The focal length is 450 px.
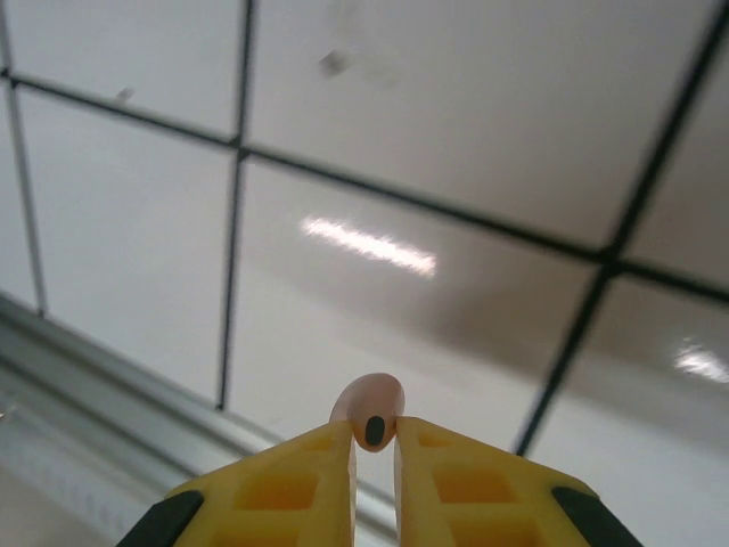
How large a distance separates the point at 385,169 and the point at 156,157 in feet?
0.255

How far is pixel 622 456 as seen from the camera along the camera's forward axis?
4.40 inches

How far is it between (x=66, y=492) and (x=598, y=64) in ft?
1.027

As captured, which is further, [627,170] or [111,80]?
[111,80]

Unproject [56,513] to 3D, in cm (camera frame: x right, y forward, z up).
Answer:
(-18.4, 26.7, -14.1)

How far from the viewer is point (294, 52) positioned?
11.2cm

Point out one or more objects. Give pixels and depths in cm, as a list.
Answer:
- tiny salmon-pink plastic earbud (367, 402): 8.4 cm

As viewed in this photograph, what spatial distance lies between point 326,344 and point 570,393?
69 millimetres

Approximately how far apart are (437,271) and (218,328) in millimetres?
83

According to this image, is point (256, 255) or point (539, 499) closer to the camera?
point (539, 499)

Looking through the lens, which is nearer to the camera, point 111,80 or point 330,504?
point 330,504

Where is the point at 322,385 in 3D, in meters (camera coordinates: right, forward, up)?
(-0.013, 0.145, -0.035)

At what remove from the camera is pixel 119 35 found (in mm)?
132

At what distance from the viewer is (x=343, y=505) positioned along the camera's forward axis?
0.215ft

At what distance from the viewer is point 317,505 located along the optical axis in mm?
60

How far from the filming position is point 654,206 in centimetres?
9.1

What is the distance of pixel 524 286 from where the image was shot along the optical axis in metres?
0.108

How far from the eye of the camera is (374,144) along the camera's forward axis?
0.111 m
